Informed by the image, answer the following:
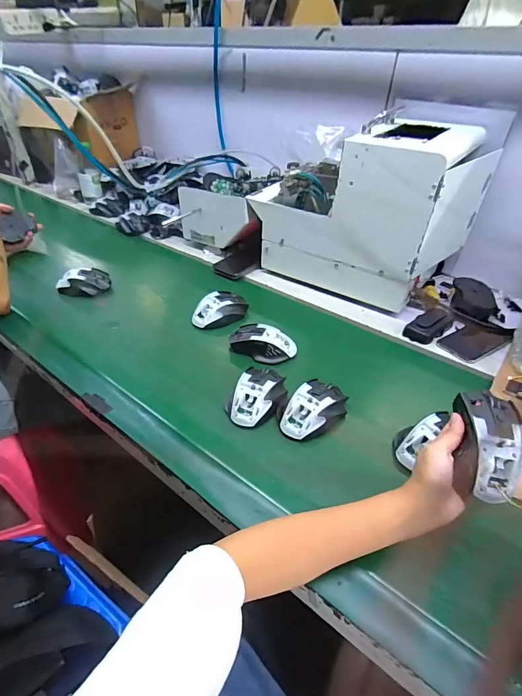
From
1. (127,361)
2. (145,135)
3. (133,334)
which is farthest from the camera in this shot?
(145,135)

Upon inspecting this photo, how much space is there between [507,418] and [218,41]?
1.076 metres

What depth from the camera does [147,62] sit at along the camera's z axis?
120.6 cm

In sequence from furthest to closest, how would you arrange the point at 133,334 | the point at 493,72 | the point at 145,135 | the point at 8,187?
the point at 8,187
the point at 145,135
the point at 493,72
the point at 133,334

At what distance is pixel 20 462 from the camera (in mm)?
906

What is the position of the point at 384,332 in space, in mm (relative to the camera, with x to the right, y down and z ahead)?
(227, -24, 749)

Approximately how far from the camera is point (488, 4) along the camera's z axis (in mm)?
1566

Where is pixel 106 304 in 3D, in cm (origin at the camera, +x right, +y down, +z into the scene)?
(-33.9, -9.2, 83.2)

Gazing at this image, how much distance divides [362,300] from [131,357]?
0.463 metres

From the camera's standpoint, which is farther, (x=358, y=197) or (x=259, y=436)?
(x=358, y=197)

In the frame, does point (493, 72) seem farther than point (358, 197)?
Yes

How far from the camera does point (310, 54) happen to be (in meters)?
0.986

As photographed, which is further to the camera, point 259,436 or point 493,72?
point 493,72

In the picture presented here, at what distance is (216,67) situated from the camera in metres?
1.065

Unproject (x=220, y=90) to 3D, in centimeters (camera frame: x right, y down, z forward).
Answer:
(-11.3, -66.3, 109.1)

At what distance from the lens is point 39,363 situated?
2.071ft

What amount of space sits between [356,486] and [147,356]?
0.410m

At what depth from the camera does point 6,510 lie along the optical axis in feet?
3.935

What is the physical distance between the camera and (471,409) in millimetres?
414

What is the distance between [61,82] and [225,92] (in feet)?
1.816

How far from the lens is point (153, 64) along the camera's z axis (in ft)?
3.889

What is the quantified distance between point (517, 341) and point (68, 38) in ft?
5.362

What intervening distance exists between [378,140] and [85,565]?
0.887 m
